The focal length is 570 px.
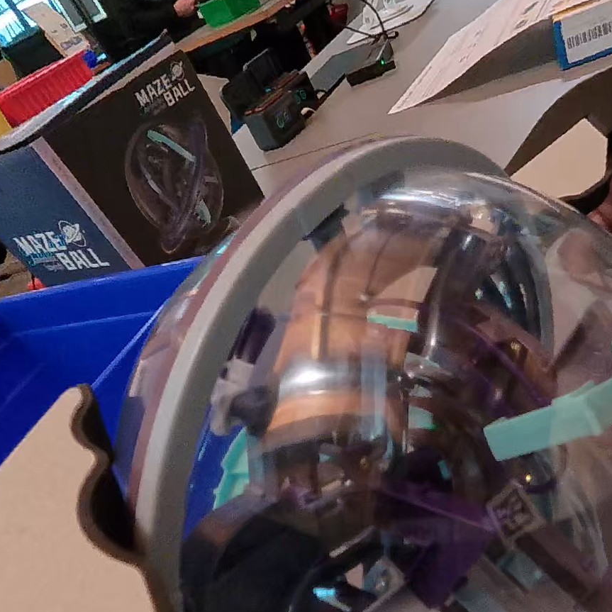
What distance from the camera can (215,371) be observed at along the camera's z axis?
10.8 cm

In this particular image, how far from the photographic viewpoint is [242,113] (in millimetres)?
920

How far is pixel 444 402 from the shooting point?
0.366ft

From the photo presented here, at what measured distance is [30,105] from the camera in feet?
7.04

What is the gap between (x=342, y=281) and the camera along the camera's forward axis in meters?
0.12

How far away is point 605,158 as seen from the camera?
0.691 ft

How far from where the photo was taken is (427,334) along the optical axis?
0.12 meters

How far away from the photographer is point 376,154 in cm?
13.1

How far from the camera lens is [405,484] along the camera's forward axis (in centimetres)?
10.6
